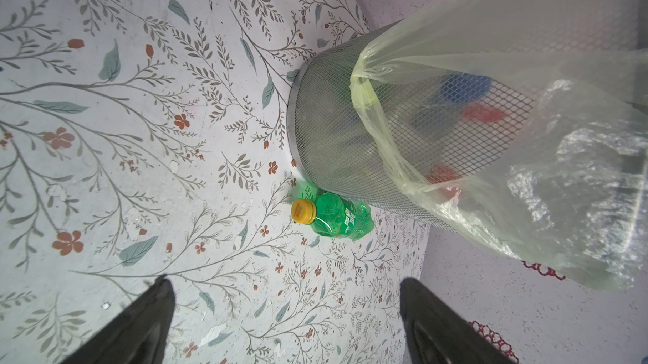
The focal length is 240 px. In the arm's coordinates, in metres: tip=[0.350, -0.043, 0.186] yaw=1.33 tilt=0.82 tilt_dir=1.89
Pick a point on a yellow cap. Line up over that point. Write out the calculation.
Yellow cap: at (304, 209)
Spot straight below the gripper: (165, 201)
Error right in the picture: about 0.151 m
Error up in the picture: about -0.030 m
Picture right, in the arm's axes = (cos(yaw), sin(yaw)) = (cos(1.33), sin(1.33)) = (0.238, 0.971)
Picture up, in the arm's axes = (-sin(yaw), cos(yaw)) = (-0.971, 0.238)
Move = error right * picture right + error up * picture up = 0.151 * (0.238, 0.971) + (-0.030) * (-0.971, 0.238) = (0.065, 0.139) m
Goal = tip + move = (0.350, -0.043) + (0.065, 0.139) = (0.415, 0.096) m
Length of the move = sqrt(0.065^2 + 0.139^2) = 0.153 m
Lined up already (within 0.02 m)? 0.153 >= 0.02, so no
